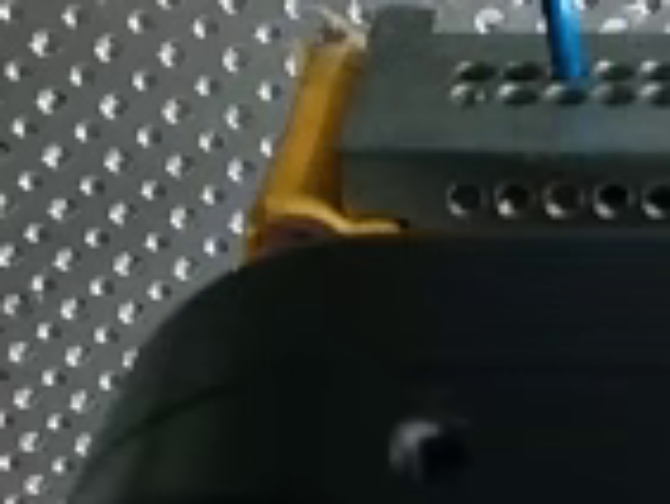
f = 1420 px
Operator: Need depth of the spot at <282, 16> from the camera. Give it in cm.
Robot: The camera sees the spot at <282, 16> at a depth of 45.7 cm.
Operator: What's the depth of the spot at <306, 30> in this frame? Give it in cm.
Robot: The spot at <306, 30> is at a depth of 45.9 cm.
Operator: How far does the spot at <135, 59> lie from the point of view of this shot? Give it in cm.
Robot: The depth of the spot at <135, 59> is 47.3 cm.
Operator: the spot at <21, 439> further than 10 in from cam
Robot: yes
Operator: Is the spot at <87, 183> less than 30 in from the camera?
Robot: yes
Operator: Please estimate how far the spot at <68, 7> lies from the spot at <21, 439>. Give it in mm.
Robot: The distance from the spot at <68, 7> to the spot at <21, 439> is 178 mm.
